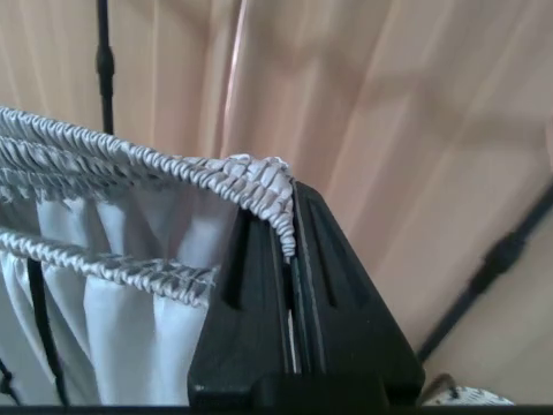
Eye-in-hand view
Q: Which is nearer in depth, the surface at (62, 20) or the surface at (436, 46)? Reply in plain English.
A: Of the surface at (436, 46) and the surface at (62, 20), the one nearer the lens is the surface at (436, 46).
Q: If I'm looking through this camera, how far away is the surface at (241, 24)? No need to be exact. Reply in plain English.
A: Along the camera's viewing axis, the surface at (241, 24) is 69 centimeters out.
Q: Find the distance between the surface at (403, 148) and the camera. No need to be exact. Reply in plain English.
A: In this image, the depth of the surface at (403, 148) is roughly 73 centimeters.
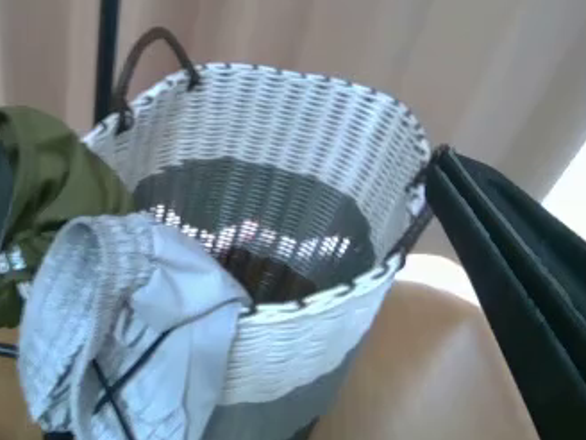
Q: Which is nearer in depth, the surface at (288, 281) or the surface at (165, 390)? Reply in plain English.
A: Of the surface at (165, 390) and the surface at (288, 281), the one nearer the lens is the surface at (165, 390).
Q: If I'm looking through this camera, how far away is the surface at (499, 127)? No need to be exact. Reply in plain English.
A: Along the camera's viewing axis, the surface at (499, 127) is 105 centimeters out.
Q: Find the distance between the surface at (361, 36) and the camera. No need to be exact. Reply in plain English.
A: In this image, the depth of the surface at (361, 36) is roughly 96 centimeters.
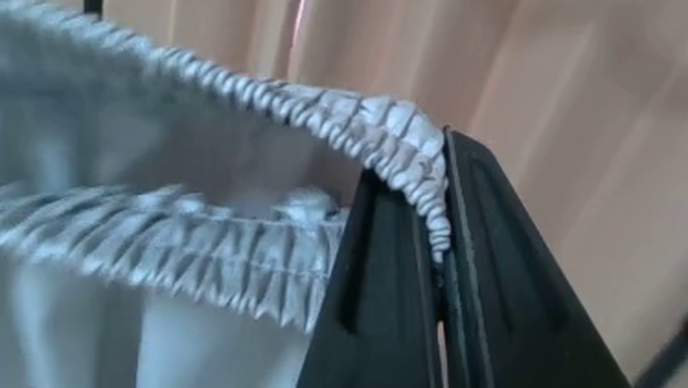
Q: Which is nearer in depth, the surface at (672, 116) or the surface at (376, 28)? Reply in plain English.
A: Of the surface at (376, 28) and the surface at (672, 116), the one nearer the lens is the surface at (672, 116).
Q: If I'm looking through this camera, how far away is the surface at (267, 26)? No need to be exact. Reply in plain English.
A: Along the camera's viewing axis, the surface at (267, 26) is 83 centimeters out.
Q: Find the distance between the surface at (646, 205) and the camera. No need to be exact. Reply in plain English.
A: In this image, the depth of the surface at (646, 205) is roughly 72 centimeters.
